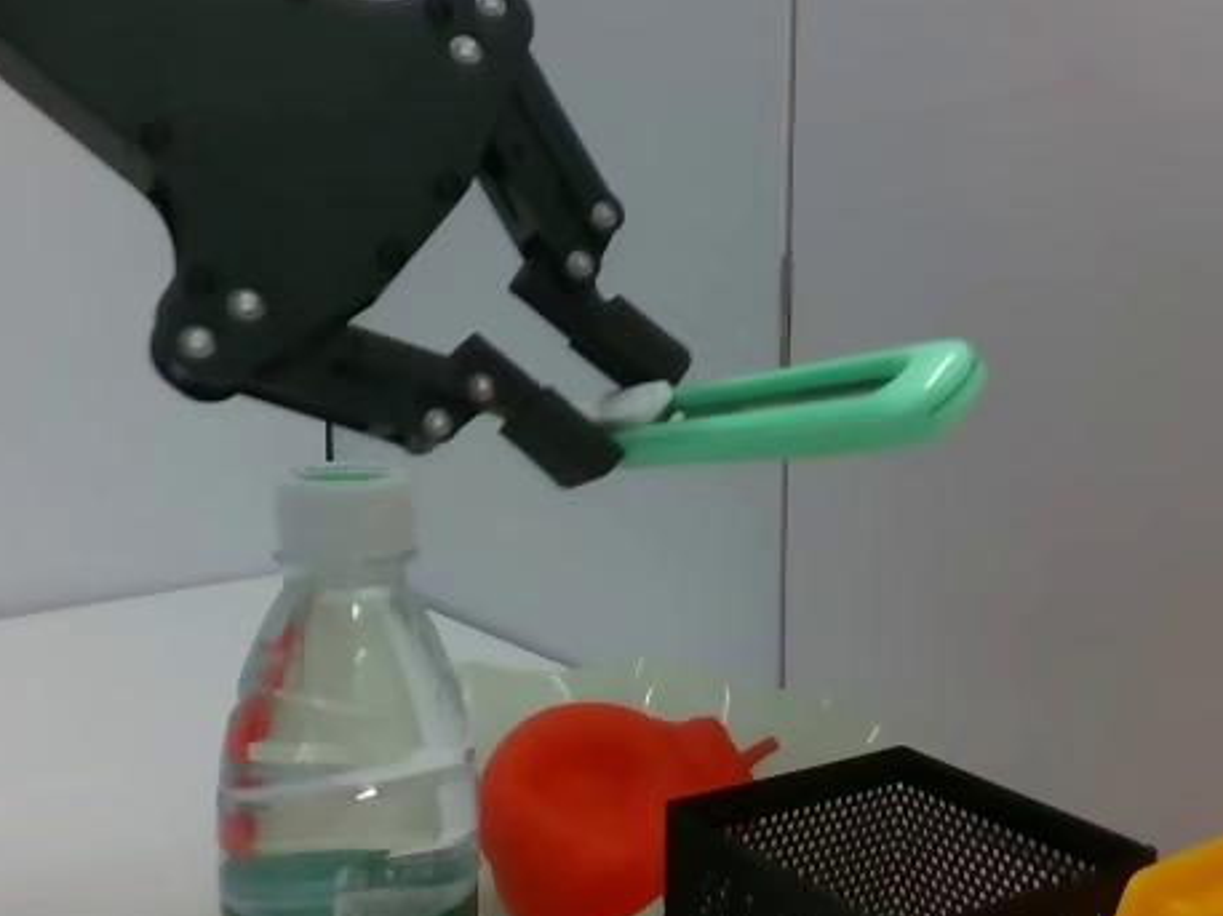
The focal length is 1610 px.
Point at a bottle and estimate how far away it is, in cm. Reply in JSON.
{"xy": [345, 791], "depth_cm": 35.3}
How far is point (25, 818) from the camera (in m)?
0.62
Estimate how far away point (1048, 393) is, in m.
0.56
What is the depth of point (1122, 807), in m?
0.55
